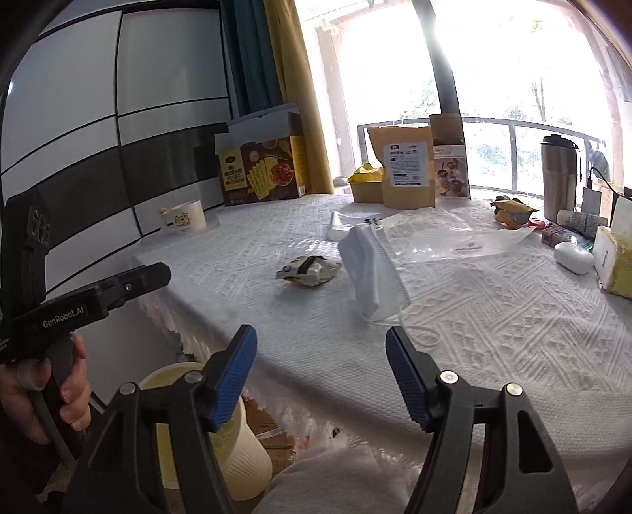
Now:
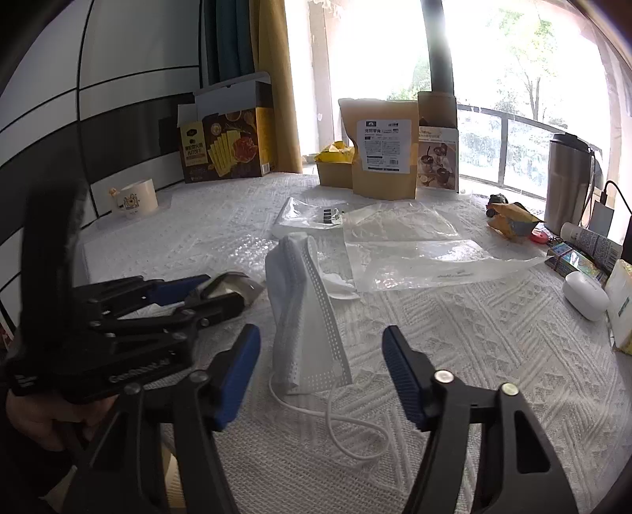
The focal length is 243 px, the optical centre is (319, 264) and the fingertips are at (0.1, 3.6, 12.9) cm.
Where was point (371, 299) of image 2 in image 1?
[412, 269]
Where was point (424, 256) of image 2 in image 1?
[446, 243]
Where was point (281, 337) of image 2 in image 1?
[361, 285]
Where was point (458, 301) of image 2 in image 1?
[472, 267]
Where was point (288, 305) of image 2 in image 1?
[362, 266]
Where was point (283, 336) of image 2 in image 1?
[363, 283]
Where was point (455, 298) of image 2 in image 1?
[470, 265]
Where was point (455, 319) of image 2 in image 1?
[471, 276]
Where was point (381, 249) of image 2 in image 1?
[414, 241]
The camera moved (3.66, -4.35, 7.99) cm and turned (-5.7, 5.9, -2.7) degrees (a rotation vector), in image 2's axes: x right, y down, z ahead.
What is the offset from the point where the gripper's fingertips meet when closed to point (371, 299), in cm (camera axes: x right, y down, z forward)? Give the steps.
Match in image 1: (412, 269)
Lens distortion: small
Corrected for the turn = (412, 269) rotated by (5.7, -5.9, 2.7) degrees = (385, 249)
Shift in y = 249 - 299 = -50 px
Pixels from centre = 249 - 264 = -15 px
Depth = (focal length * move down - pixels from centre * move ahead) / shift = (243 * (-4.35) - (-15) * 7.99) / (-50) = (-1057.05 - (-119.85)) / (-50) = -937.2 / (-50) = 18.7 cm
Right of the camera = (x - centre x) * depth / focal length = (371 - 319) * 18.7 / 243 = 4.0 cm
Down from the camera = (y - centre y) * depth / focal length = (299 - 264) * 18.7 / 243 = 2.7 cm
Offset = (right, down, depth) - fingertips = (4.0, 2.7, 18.7) - (0.1, 3.6, 12.9) = (3.9, -0.9, 5.8) cm
Is that point where the fingertips would close? no
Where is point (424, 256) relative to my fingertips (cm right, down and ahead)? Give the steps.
Match in image 1: (446, 243)
Lens distortion: large, but it has little effect on this depth
Corrected for the turn = (446, 243) rotated by (5.7, -5.9, 2.7) degrees = (418, 225)
Shift in y = 225 - 256 = -31 px
Pixels from centre = 225 - 264 = -39 px
Depth = (focal length * move down - pixels from centre * move ahead) / shift = (243 * (-4.35) - (-39) * 7.99) / (-31) = (-1057.05 - (-311.61)) / (-31) = -745.44 / (-31) = 24.0 cm
Right of the camera ~ 11.1 cm
Down from the camera ~ -0.8 cm
Offset = (right, down, depth) - fingertips = (11.1, -0.8, 24.0) - (0.1, 3.6, 12.9) = (11.0, -4.4, 11.1) cm
Is that point where the fingertips would close? no
